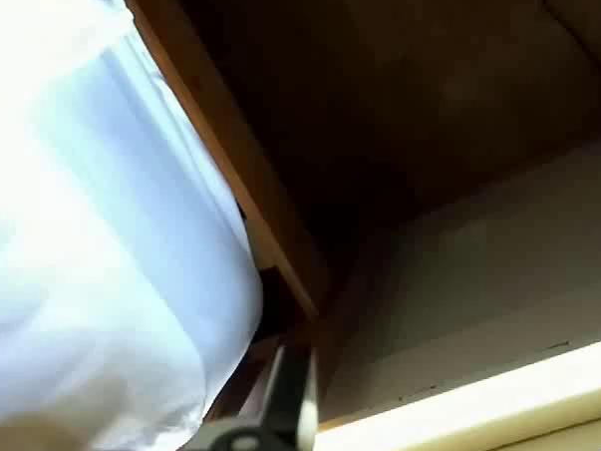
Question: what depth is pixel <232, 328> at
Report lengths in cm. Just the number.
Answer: 79.1

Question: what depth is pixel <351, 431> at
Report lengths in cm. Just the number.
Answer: 73.1

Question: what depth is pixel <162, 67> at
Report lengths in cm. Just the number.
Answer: 82.2

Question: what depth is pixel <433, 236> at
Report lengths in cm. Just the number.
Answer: 105.3

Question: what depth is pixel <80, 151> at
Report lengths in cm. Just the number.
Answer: 65.1

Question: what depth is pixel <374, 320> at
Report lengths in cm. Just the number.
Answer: 90.9

